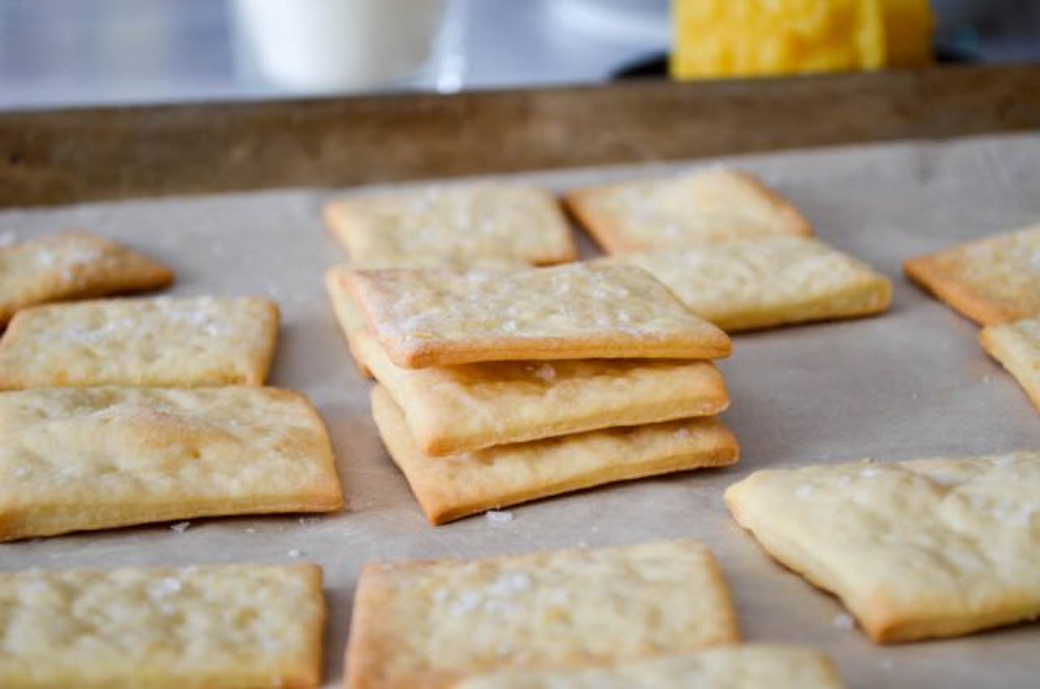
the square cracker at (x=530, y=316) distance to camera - 314 millimetres
